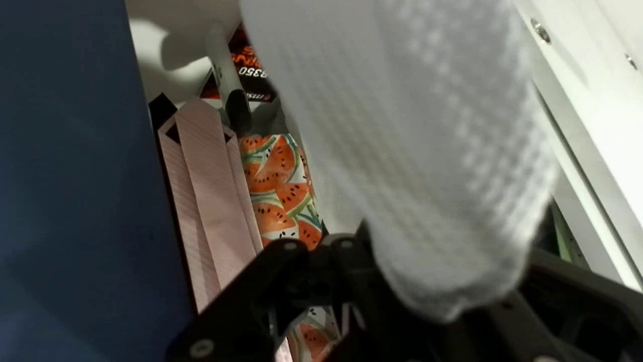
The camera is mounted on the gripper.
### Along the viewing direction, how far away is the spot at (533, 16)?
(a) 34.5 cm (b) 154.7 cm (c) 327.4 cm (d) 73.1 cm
(d) 73.1 cm

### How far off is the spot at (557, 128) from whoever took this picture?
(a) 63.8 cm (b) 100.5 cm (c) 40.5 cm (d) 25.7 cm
(a) 63.8 cm

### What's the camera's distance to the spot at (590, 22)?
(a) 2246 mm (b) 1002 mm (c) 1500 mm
(b) 1002 mm

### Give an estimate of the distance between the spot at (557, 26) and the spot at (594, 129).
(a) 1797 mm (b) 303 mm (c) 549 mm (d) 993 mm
(b) 303 mm

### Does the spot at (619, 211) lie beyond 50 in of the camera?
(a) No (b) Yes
(a) No

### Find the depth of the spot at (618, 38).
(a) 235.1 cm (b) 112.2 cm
(b) 112.2 cm

